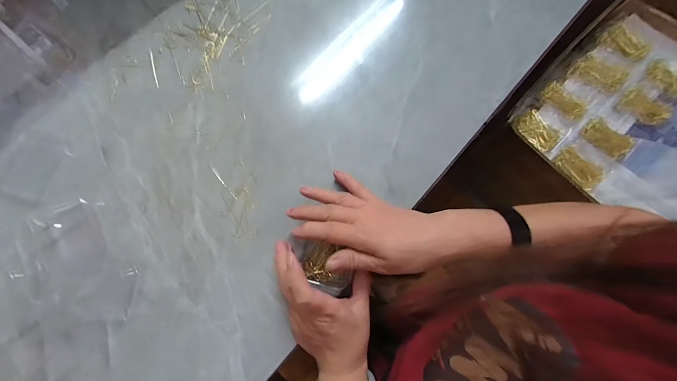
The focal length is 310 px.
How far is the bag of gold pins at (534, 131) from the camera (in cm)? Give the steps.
Endpoints: (519, 115), (555, 147)
Actual size ≈ 7.6 cm
Apparent size = √((555 − 519)² + (147 − 115)²) = 48 px
Depth = focal length × actual size ÷ apparent size = 310 × 7.6 ÷ 48 = 49.1 cm
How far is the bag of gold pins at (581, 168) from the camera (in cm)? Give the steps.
Endpoints: (560, 151), (599, 183)
Actual size ≈ 7.8 cm
Apparent size = √((599 − 560)² + (183 − 151)²) = 50 px
Depth = focal length × actual size ÷ apparent size = 310 × 7.8 ÷ 50 = 48.4 cm
